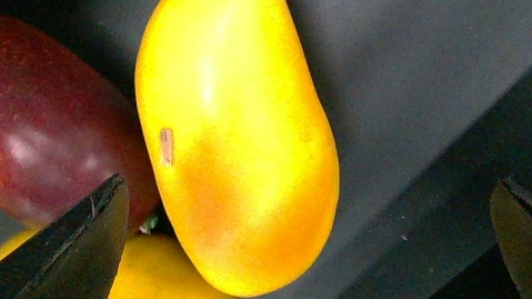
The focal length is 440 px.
The side of the gripper that the red fruit at (19,116) is on is the left.
The distance between the lens and the red fruit at (19,116) is 143 millimeters.
